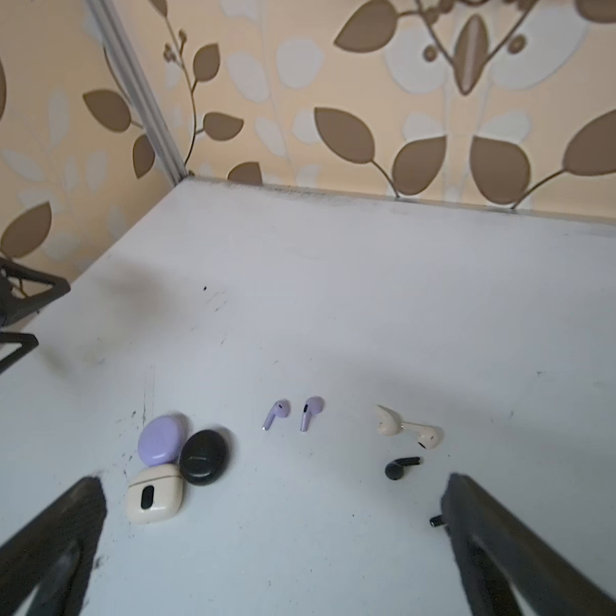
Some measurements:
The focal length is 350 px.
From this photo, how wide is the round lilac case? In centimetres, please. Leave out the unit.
4.9

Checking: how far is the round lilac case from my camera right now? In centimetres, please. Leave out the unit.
35.6

